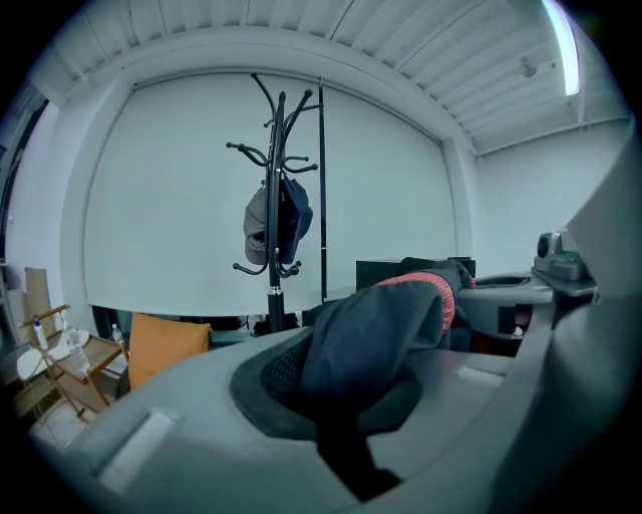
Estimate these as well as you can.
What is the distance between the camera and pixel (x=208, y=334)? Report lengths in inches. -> Depth: 19.7in.
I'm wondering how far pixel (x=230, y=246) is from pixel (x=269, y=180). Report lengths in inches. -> About 18.1in, straight-line.
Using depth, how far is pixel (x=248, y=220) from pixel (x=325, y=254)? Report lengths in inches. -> It comes to 20.9in.
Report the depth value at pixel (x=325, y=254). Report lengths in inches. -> Depth: 35.4in.
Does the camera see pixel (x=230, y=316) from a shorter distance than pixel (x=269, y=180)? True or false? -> false
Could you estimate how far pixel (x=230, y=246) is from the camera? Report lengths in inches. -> 28.1in, roughly.
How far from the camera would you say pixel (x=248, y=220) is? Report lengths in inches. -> About 17.8in from the camera.
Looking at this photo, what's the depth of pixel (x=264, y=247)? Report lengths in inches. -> Estimated at 18.6in.
